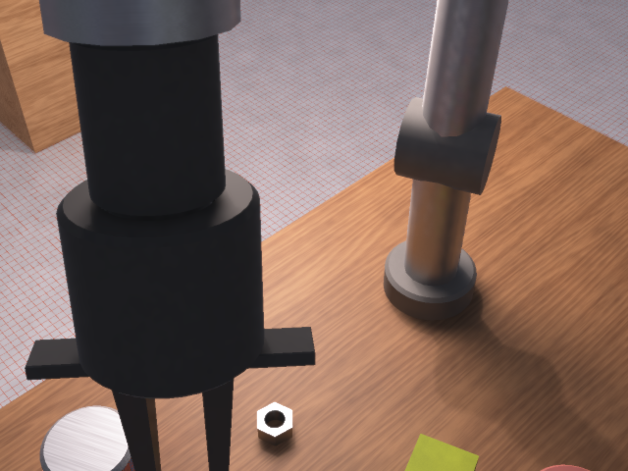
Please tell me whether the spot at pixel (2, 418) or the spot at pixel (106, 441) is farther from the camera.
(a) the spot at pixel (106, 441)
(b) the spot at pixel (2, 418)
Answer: (b) the spot at pixel (2, 418)
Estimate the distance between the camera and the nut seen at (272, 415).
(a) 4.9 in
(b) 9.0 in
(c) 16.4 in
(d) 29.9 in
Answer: (d) 29.9 in
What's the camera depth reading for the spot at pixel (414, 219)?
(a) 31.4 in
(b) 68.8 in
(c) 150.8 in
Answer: (a) 31.4 in
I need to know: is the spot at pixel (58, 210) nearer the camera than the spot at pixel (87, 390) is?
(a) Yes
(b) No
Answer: (a) Yes
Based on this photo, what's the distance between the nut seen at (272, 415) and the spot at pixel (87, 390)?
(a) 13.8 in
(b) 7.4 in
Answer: (b) 7.4 in
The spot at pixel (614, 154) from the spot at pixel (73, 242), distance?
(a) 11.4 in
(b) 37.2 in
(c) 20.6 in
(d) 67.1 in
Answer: (b) 37.2 in
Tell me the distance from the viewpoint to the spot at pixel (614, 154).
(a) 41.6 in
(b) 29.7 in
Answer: (a) 41.6 in
